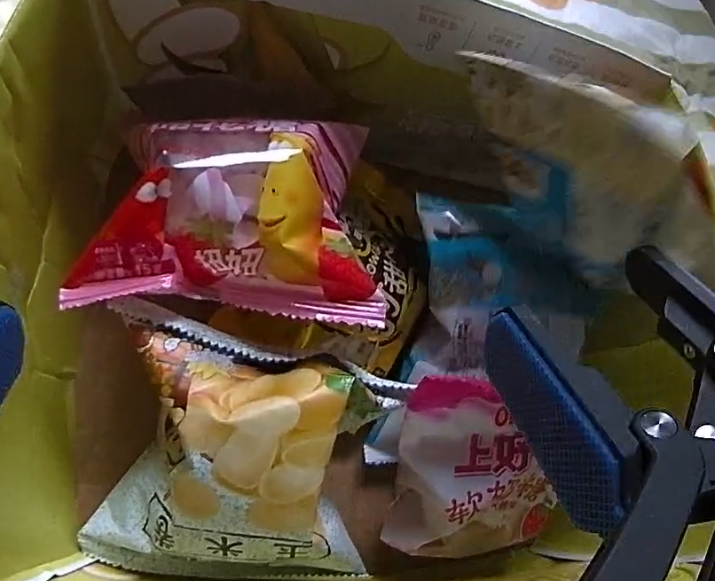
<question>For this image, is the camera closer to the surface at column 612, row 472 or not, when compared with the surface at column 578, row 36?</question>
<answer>Yes.</answer>
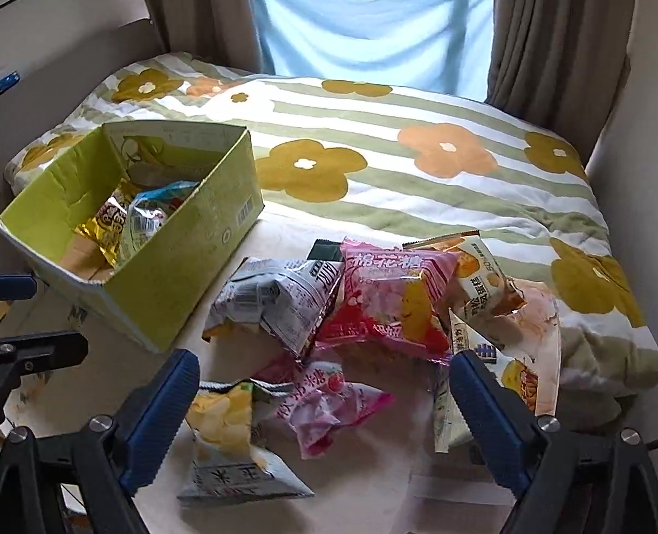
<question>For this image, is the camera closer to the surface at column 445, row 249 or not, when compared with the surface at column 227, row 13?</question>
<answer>Yes.</answer>
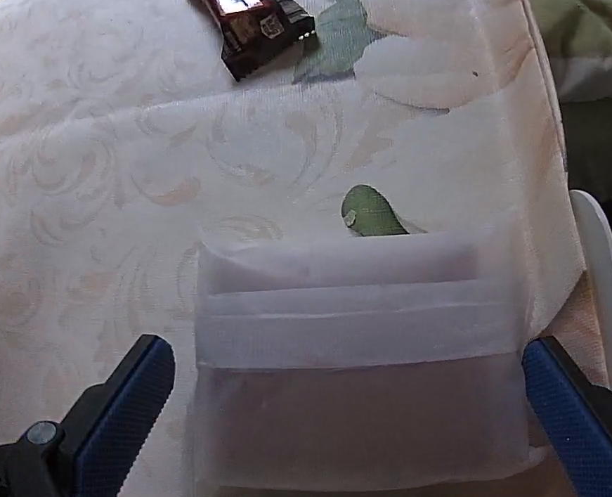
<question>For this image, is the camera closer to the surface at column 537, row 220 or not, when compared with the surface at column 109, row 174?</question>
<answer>Yes.</answer>
